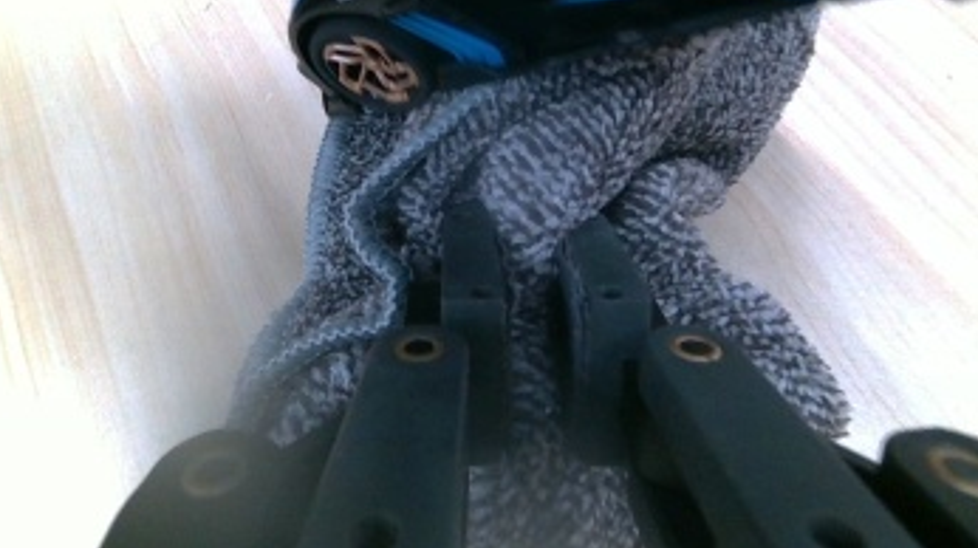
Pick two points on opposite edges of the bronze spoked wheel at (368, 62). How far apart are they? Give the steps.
Real span ~ 2.2 cm
Endpoints: (310, 51), (430, 75)
Span in pixels = sqrt((430 - 310)**2 + (75 - 51)**2) = 122 px
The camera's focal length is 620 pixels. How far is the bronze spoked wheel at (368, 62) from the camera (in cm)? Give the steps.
Distance from the camera = focal length * real span / span in pixels = 620 * 2.2 / 122 = 11.2 cm
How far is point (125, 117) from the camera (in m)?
0.196
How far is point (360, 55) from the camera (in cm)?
10.4
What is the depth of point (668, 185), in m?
0.102
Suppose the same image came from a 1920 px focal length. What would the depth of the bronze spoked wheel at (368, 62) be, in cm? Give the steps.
Distance from the camera = focal length * real span / span in pixels = 1920 * 2.2 / 122 = 34.6 cm
